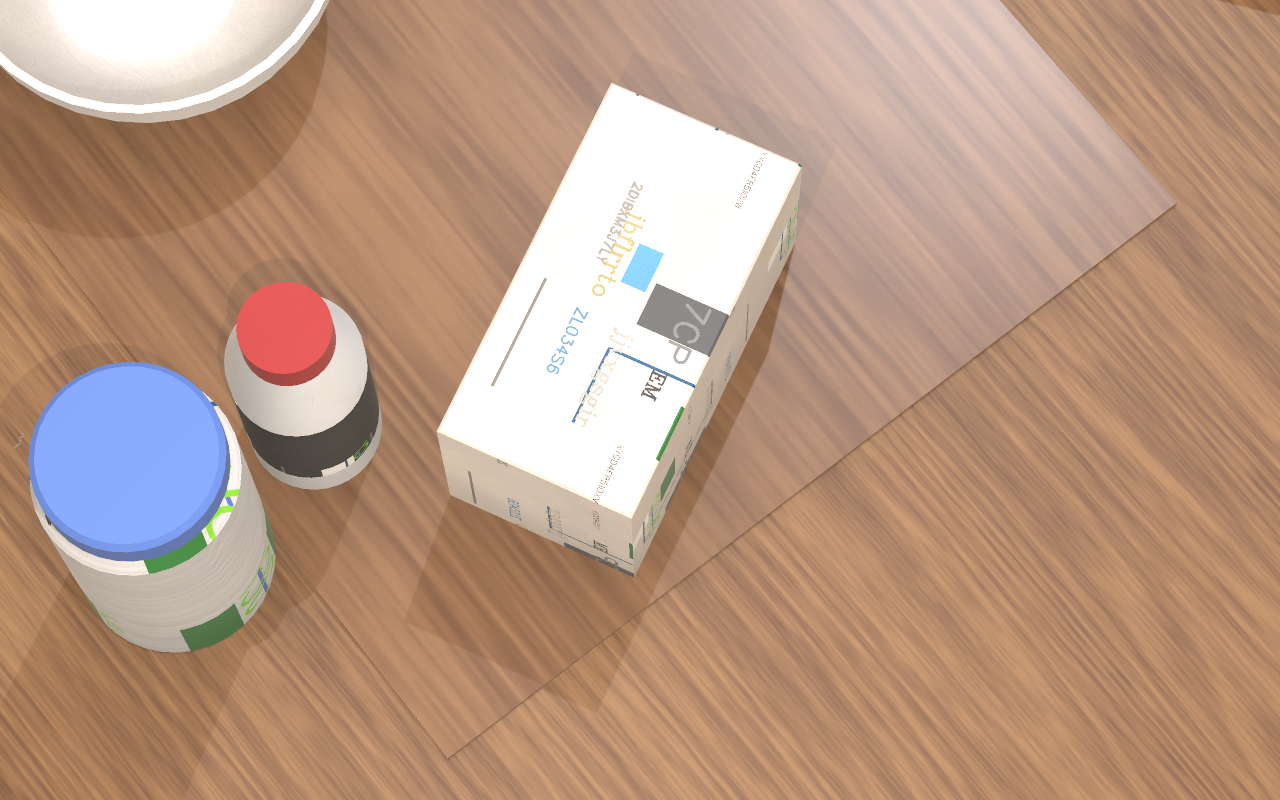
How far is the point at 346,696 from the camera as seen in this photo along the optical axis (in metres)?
1.26

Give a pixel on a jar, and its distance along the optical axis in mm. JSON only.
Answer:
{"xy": [152, 506], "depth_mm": 1145}

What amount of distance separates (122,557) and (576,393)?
0.512 feet

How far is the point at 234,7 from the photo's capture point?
132.7 cm

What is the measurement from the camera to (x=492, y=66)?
52.12 inches

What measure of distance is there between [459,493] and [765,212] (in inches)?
5.63

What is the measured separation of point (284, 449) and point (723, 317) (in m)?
0.15

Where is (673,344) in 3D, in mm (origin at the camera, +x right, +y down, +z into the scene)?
(11, -18, 1213)

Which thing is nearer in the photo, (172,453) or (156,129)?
(172,453)

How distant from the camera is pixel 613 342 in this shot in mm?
1213

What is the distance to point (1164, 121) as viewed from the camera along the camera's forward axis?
1317 mm

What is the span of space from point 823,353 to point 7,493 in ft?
0.92

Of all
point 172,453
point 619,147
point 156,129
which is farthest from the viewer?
point 156,129

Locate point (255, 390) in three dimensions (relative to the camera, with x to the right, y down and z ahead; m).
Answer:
(-0.121, -0.003, 1.201)

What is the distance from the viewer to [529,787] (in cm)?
125.2

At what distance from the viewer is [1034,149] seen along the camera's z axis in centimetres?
131.3

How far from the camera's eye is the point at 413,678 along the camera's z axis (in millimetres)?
1261

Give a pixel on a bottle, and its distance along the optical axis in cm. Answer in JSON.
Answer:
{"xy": [303, 387], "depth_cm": 119.6}
